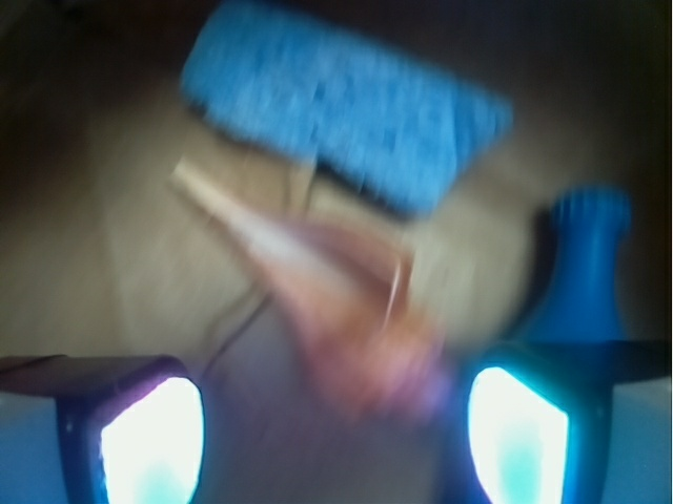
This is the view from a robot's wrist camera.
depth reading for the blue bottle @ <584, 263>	10.0 centimeters
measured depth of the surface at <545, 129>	11.7 centimeters
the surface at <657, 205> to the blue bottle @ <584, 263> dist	5.4 centimeters
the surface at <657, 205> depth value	11.7 centimeters
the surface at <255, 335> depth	10.4 centimeters
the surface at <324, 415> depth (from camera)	10.2 centimeters
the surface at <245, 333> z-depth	10.4 centimeters
